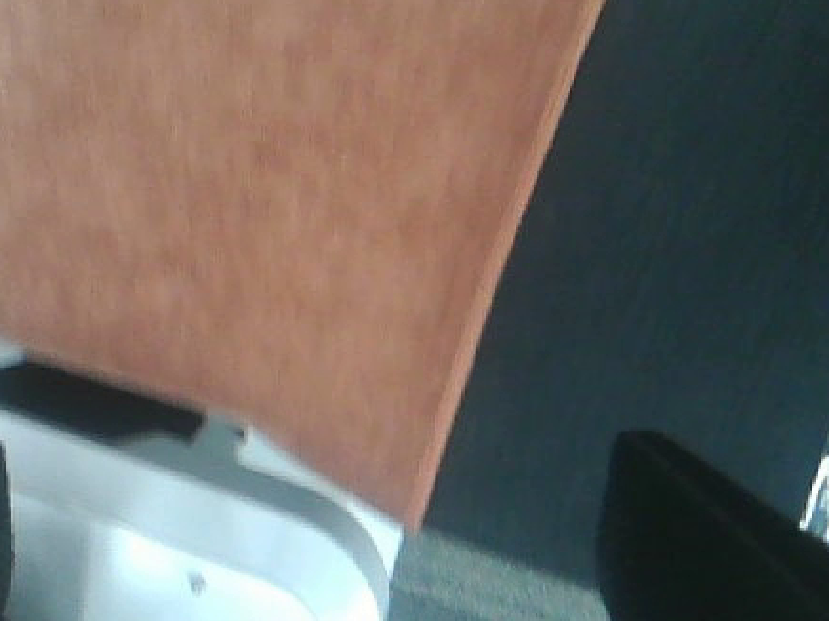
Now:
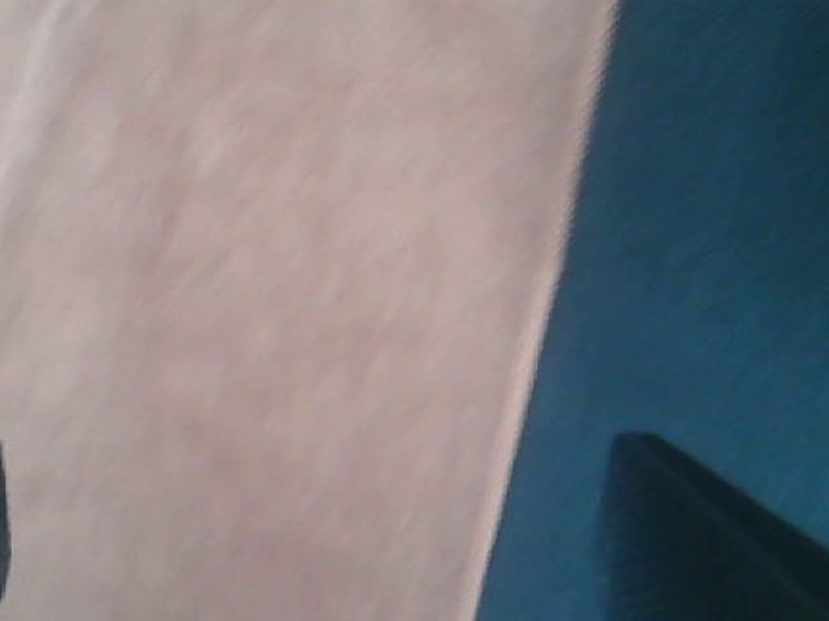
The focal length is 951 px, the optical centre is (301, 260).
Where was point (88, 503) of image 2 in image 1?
out of view
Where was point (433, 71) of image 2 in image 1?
out of view
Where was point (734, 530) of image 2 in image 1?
on the gripper
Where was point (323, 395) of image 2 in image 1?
out of view
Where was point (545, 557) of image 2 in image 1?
out of view
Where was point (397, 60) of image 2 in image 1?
out of view
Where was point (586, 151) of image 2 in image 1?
out of view
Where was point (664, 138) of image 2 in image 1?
out of view
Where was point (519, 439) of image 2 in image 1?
out of view
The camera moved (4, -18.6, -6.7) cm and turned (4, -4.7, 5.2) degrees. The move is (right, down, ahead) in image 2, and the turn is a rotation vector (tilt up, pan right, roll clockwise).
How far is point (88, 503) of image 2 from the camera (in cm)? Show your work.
In image 1: out of view, so can't triangulate
Estimated depth ≈ 33.9 cm
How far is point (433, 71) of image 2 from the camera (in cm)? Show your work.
In image 1: out of view, so can't triangulate
Estimated depth ≈ 28.2 cm
